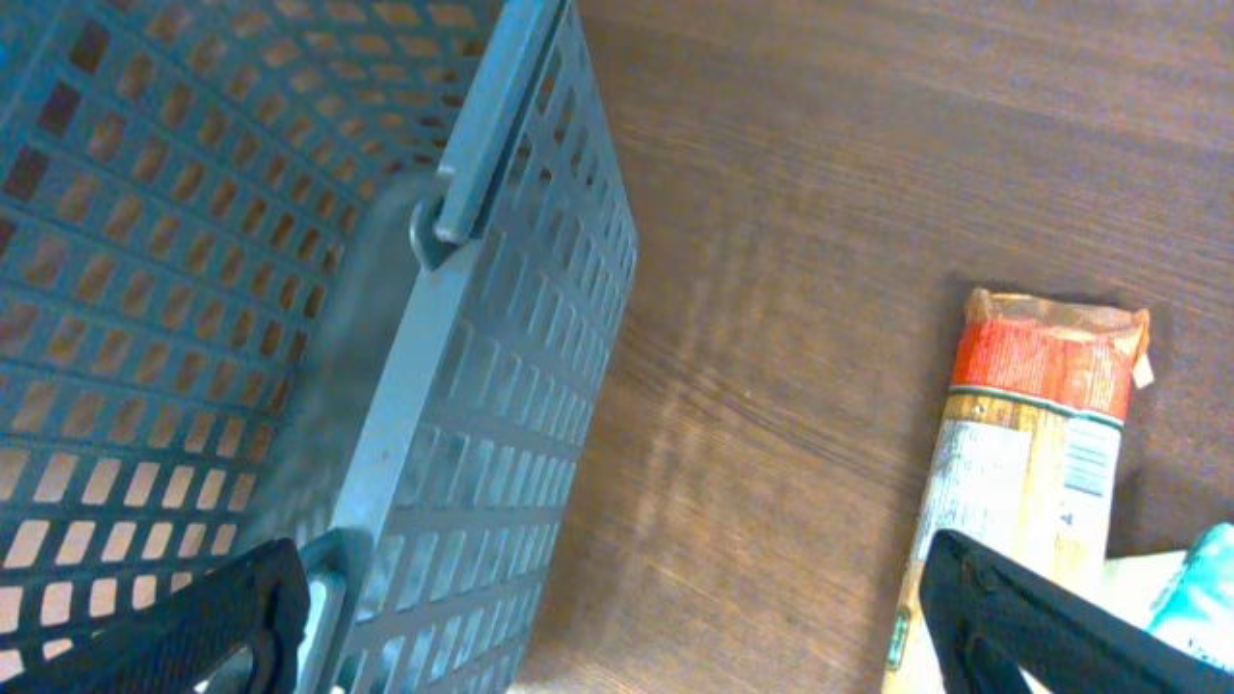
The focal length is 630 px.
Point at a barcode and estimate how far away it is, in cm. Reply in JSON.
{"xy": [1090, 450], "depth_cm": 32.8}
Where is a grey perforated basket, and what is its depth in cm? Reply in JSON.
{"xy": [272, 384], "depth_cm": 44.3}
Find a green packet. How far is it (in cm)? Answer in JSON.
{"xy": [1192, 610], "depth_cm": 29.5}
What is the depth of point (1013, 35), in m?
0.433
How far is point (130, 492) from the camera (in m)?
0.353
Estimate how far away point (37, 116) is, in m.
0.267
